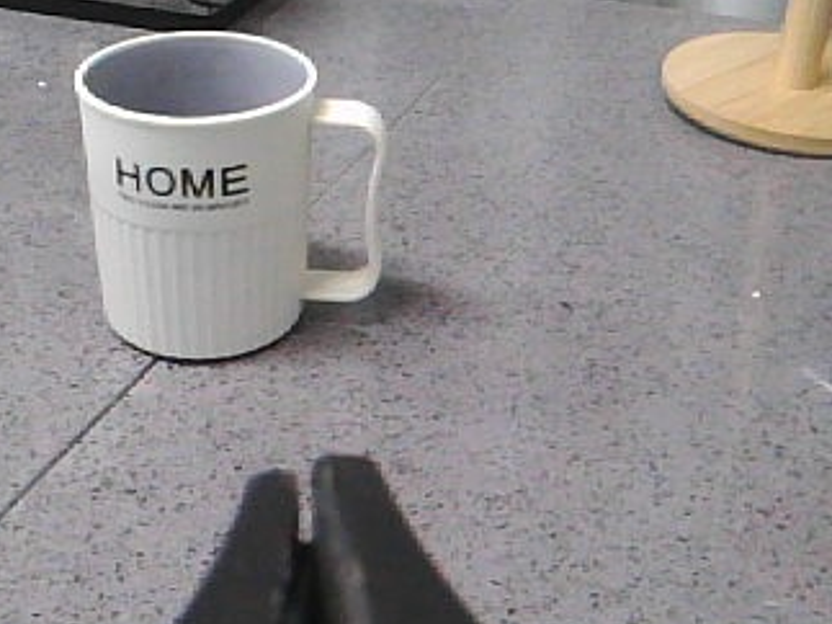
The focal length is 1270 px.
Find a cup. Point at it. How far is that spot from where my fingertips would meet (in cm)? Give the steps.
Where the fingertips would meet: at (323, 561), depth ≈ 11.7 cm
Cup: at (176, 86), depth ≈ 46.2 cm
Forward = object depth − fingertip depth = 46.2 − 11.7 = 34.5 cm
Right of the fingertips ≈ -4.5 cm
Down from the fingertips ≈ -7.8 cm
Straight-line distance = √(forward² + right² + down²) = √(34.5² + (-4.5)² + (-7.8)²) = 35.7 cm
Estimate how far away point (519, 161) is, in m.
0.597
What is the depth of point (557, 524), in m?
0.380
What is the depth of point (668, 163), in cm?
59.3
